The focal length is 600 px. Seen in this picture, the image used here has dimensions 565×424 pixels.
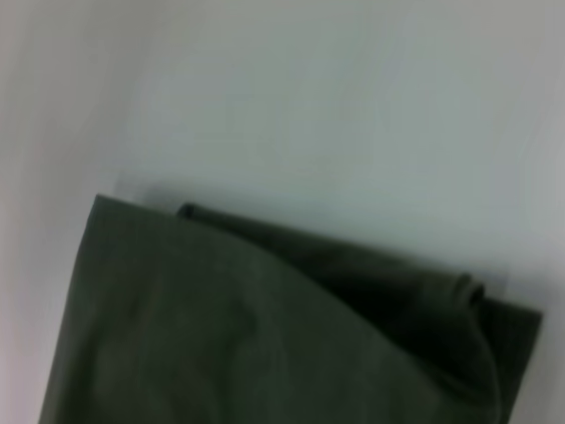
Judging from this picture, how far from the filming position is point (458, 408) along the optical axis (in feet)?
0.738

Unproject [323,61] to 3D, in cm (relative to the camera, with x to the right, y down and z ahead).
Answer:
(2.2, -8.2, 32.8)

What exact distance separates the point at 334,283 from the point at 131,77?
22.9cm

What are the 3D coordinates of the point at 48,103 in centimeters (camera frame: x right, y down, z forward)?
(-17.8, -8.3, 46.9)

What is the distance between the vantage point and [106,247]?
0.361 metres

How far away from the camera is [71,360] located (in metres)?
0.346

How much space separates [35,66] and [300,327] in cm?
34.0

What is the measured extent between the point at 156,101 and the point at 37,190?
5.01 inches

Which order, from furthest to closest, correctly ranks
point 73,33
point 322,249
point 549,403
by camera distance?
point 73,33
point 322,249
point 549,403

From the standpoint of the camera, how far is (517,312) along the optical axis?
0.238 metres

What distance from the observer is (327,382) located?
0.861 feet

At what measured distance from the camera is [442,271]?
268 mm

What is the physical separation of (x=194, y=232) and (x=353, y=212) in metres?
0.086

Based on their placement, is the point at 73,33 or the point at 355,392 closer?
the point at 355,392

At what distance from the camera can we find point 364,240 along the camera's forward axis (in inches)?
11.58

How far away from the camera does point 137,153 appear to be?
0.401m

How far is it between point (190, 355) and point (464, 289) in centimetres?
14.3

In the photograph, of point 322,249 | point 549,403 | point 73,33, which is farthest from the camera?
point 73,33

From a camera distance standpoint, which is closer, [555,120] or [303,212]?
[555,120]

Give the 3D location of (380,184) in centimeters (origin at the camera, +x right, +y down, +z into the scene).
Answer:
(4.8, -1.4, 29.5)

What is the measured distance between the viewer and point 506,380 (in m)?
0.231

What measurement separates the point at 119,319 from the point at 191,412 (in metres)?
0.073
